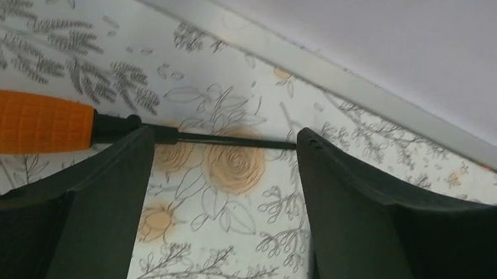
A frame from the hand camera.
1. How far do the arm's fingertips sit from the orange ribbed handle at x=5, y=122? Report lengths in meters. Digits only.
0.091
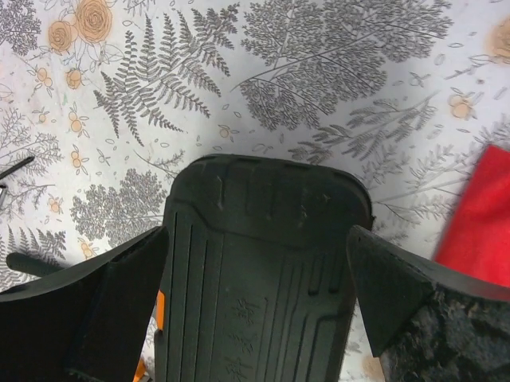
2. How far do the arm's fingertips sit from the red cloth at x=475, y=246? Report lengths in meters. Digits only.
0.158
